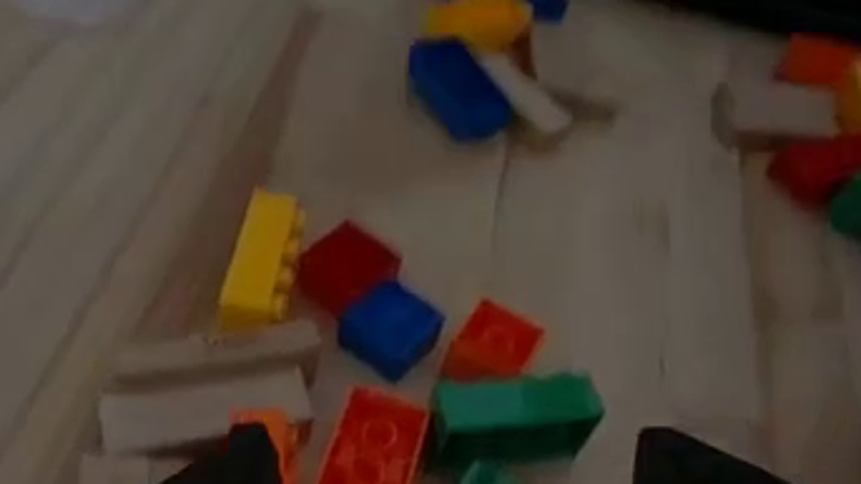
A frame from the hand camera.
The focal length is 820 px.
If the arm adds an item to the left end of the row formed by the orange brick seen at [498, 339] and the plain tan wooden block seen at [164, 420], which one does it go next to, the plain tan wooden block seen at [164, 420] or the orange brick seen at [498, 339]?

The plain tan wooden block

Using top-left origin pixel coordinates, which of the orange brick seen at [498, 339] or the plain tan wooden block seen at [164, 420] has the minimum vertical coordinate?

The orange brick

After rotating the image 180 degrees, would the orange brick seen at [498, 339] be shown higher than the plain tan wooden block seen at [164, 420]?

No

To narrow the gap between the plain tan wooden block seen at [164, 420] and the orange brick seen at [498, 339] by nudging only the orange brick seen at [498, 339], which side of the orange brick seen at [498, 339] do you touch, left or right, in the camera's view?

Right

